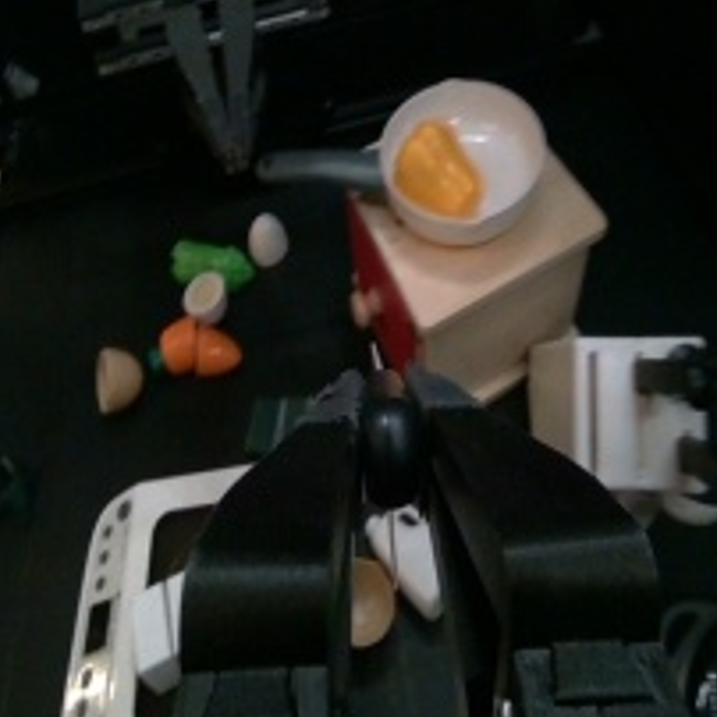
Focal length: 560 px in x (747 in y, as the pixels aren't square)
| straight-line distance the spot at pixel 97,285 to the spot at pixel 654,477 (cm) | 50.9 |
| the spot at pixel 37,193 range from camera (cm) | 62.2 |
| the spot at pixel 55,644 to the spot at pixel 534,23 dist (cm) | 69.8 |
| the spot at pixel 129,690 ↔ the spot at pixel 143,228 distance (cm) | 36.5 |
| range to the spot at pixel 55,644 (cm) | 39.4 |
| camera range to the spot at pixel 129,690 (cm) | 35.4 |
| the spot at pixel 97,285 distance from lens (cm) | 56.2 |
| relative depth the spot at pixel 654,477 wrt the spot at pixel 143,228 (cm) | -29.2 |
